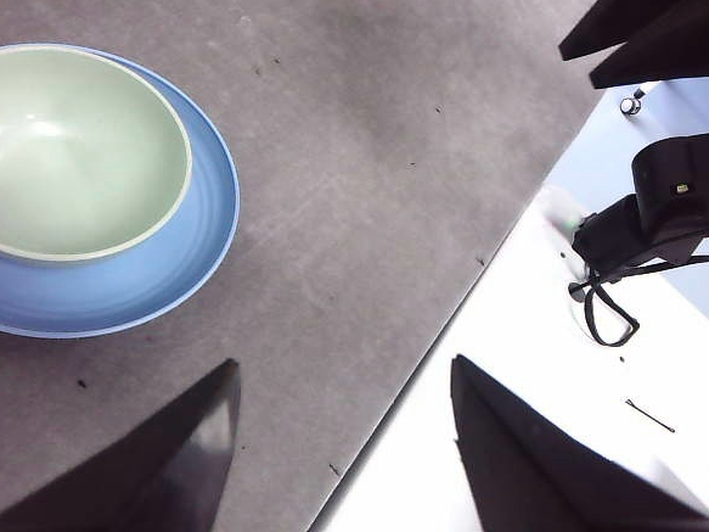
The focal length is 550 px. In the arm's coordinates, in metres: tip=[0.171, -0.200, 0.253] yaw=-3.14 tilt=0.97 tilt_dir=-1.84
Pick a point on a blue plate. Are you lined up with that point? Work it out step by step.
Blue plate: at (107, 295)
Going straight down, the gripper lands at: (196, 502)
Offset right in the image ≈ -0.067 m
Offset up in the image ≈ 0.094 m
Image right, in the arm's axes = (cos(yaw), sin(yaw)) = (cos(-3.14), sin(-3.14)) = (-1.000, -0.002)
Image up, in the arm's axes = (-sin(yaw), cos(yaw)) = (0.002, -1.000)
Move = offset right · image right + offset up · image up = -0.067 · (-1.000, -0.002) + 0.094 · (0.002, -1.000) = (0.067, -0.094) m
New position = tip + move = (0.171, -0.200) + (0.067, -0.094) = (0.238, -0.294) m
Distance to move = √(0.067² + (-0.094)²) = 0.115 m
Lined up (within 0.02 m)? 0.115 ≥ 0.02, so no
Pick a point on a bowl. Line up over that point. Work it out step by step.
Bowl: at (72, 155)
Going straight down, the gripper lands at: (196, 502)
Offset right in the image ≈ -0.105 m
Offset up in the image ≈ 0.180 m
Image right, in the arm's axes = (cos(yaw), sin(yaw)) = (cos(-3.14), sin(-3.14)) = (-1.000, -0.002)
Image up, in the arm's axes = (-sin(yaw), cos(yaw)) = (0.002, -1.000)
Move = offset right · image right + offset up · image up = -0.105 · (-1.000, -0.002) + 0.180 · (0.002, -1.000) = (0.105, -0.180) m
New position = tip + move = (0.171, -0.200) + (0.105, -0.180) = (0.276, -0.380) m
Distance to move = √(0.105² + (-0.180)²) = 0.208 m
Lined up already (within 0.02 m)? 0.208 ≥ 0.02, so no
